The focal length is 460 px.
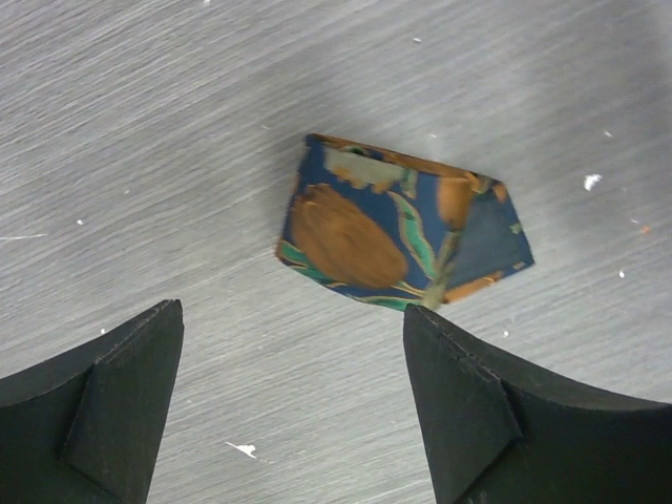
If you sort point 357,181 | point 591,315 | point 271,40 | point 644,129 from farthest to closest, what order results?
1. point 591,315
2. point 644,129
3. point 271,40
4. point 357,181

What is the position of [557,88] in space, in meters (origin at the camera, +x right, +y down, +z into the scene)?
(0.122, -0.091, 0.262)

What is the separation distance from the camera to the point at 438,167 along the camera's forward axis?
263mm

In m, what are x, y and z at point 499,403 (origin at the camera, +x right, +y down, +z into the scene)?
(0.028, 0.026, 0.080)

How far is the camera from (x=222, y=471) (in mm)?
316

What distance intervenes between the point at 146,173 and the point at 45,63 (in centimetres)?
8.2

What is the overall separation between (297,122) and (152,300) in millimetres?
144

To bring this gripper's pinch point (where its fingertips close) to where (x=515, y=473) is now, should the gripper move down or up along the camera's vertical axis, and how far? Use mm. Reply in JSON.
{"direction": "down", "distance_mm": 17}

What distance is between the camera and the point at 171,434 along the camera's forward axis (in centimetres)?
30.7

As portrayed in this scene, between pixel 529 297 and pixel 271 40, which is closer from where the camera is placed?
pixel 271 40

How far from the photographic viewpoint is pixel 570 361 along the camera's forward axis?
12.07 inches

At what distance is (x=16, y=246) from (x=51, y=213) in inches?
1.32

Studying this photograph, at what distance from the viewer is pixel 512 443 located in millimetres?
75

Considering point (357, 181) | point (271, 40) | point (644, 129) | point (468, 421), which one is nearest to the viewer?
point (468, 421)

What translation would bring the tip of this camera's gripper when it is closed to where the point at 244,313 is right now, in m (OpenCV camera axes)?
(-0.044, 0.021, 0.139)

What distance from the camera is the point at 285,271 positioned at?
28.1 centimetres

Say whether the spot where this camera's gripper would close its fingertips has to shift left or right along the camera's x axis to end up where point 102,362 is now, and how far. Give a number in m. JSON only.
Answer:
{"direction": "left", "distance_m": 0.032}

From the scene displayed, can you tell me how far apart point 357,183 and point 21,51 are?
20.8cm

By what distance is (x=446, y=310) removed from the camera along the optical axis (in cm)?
29.3

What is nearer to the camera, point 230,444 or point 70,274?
point 70,274

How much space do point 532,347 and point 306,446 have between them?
0.544ft

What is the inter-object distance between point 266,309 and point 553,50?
22.1 cm

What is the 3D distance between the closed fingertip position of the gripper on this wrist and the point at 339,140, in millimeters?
140

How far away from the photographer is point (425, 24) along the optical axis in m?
0.250

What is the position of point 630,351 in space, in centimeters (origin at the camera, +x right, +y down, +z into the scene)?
(18.9, 6.4, 30.6)

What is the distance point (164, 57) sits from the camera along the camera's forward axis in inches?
9.71

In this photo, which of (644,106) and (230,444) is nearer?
(644,106)
